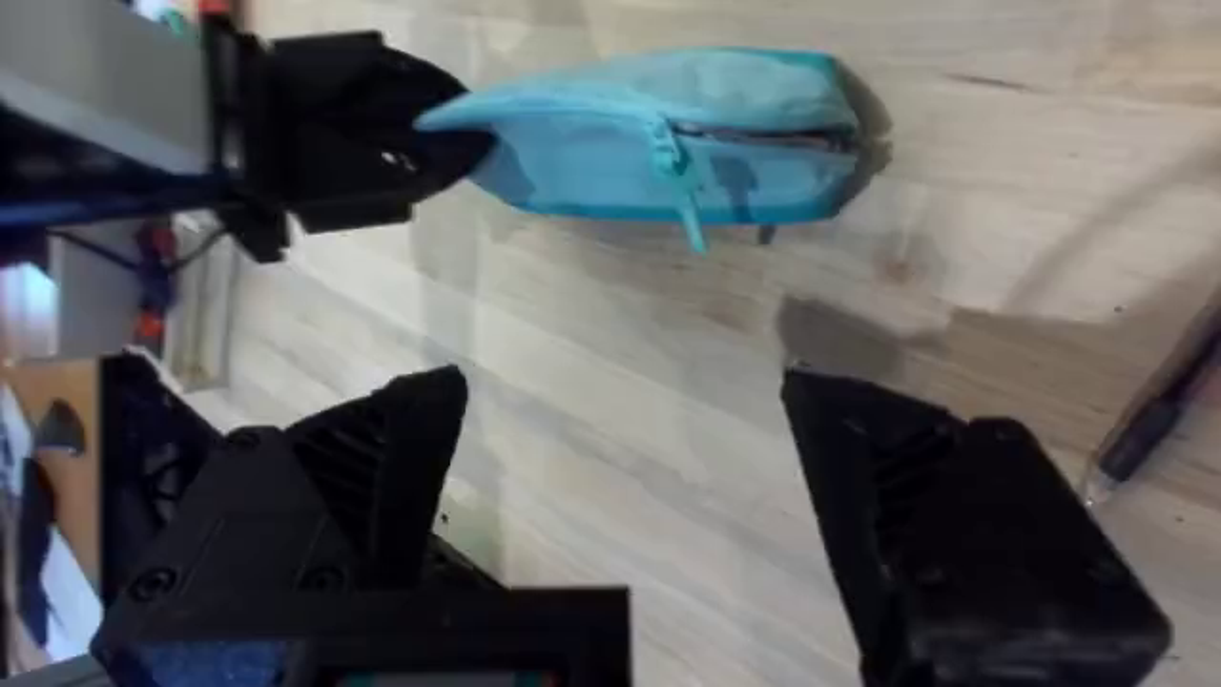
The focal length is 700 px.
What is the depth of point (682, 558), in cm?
40.6
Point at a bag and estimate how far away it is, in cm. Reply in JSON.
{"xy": [697, 136], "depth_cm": 27.9}
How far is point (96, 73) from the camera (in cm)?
25.6
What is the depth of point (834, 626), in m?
0.354
